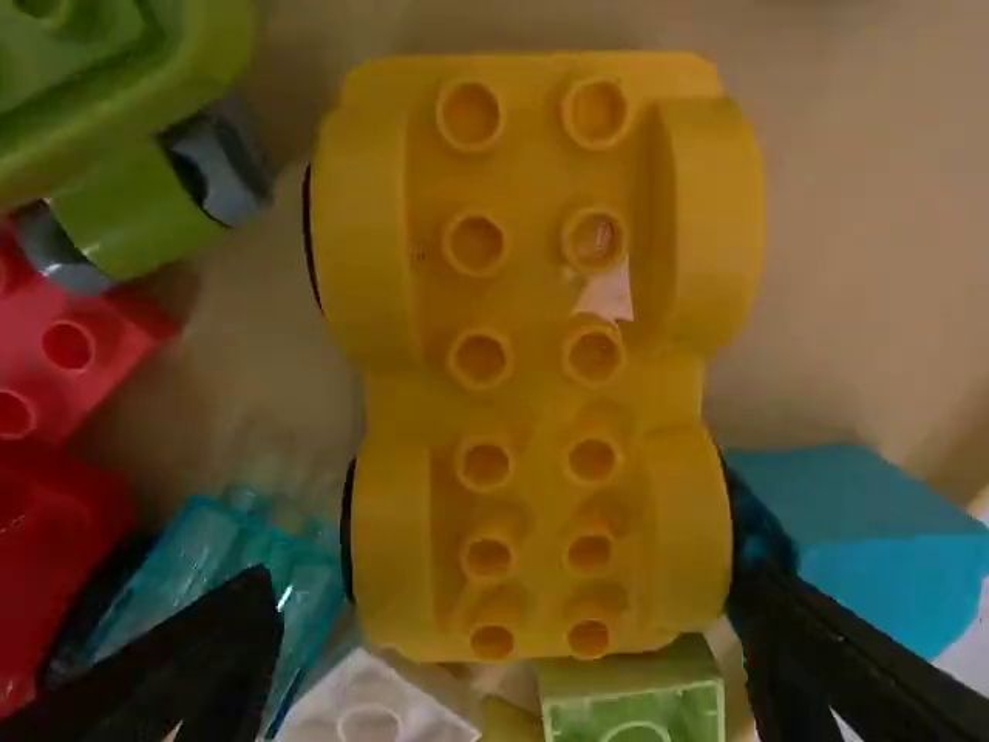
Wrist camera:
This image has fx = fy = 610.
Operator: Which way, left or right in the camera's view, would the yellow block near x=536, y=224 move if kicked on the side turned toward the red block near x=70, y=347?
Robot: right
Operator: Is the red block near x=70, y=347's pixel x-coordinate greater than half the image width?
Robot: no
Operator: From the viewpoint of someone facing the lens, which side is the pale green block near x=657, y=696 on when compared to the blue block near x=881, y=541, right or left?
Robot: right
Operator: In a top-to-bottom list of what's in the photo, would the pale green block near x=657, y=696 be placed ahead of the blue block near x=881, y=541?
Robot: no
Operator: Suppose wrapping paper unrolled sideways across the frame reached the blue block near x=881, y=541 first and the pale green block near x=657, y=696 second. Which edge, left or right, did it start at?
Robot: right
